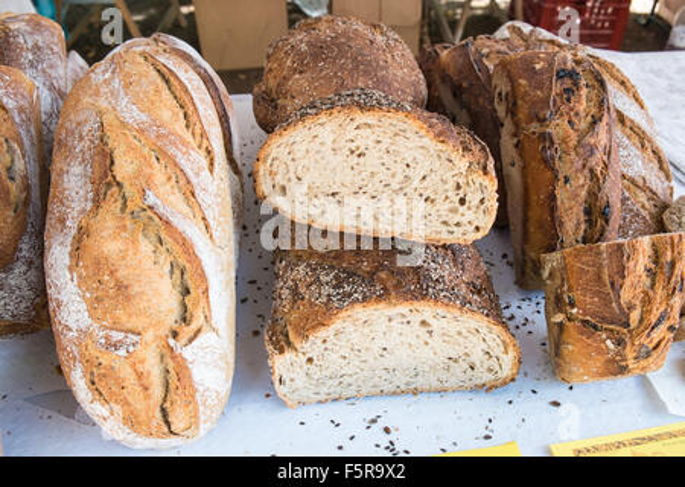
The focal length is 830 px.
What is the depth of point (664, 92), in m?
0.974
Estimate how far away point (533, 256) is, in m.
0.687
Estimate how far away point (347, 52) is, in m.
0.732
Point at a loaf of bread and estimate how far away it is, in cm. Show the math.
Pixel: (143, 248)
Edges: (134, 41), (152, 446)
Size in pixels = √((152 - 134)² + (446 - 41)²) = 405 px
Physical size ≈ 27.8 cm
Distance = focal length · physical size / size in pixels = 830 · 27.8 / 405 = 57.0 cm
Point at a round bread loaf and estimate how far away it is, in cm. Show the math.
Pixel: (334, 67)
Edges: (254, 87), (413, 55)
Size in pixels = √((413 - 254)² + (87 - 55)²) = 162 px
Physical size ≈ 14.4 cm
Distance = focal length · physical size / size in pixels = 830 · 14.4 / 162 = 73.8 cm
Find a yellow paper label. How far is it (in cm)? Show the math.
Pixel: (489, 451)
Edges: (439, 455), (518, 449)
Size in pixels = √((518 - 439)² + (455 - 449)²) = 79 px
Physical size ≈ 5.6 cm
Distance = focal length · physical size / size in pixels = 830 · 5.6 / 79 = 58.8 cm
